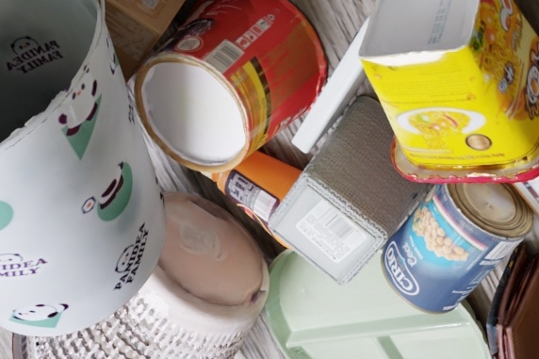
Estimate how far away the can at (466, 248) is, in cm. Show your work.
Edges: (399, 295), (510, 184)
Real size across the line of sight: about 12.3 cm
Size in the image = sqrt((510 - 399)^2 + (295 - 184)^2) = 157 px
Focal length: about 860 px
Distance from the camera = focal length * real size / size in the image = 860 * 12.3 / 157 = 67.4 cm
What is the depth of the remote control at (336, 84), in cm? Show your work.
Edges: (368, 20), (292, 143)
Real size across the line of sight: about 11.2 cm
Size in the image = sqrt((368 - 292)^2 + (143 - 20)^2) = 145 px
Distance from the camera = focal length * real size / size in the image = 860 * 11.2 / 145 = 66.4 cm
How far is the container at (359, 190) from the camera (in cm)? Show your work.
Edges: (377, 101), (274, 235)
Real size across the line of sight: about 13.4 cm
Size in the image = sqrt((377 - 274)^2 + (235 - 101)^2) = 169 px
Distance from the camera = focal length * real size / size in the image = 860 * 13.4 / 169 = 68.2 cm
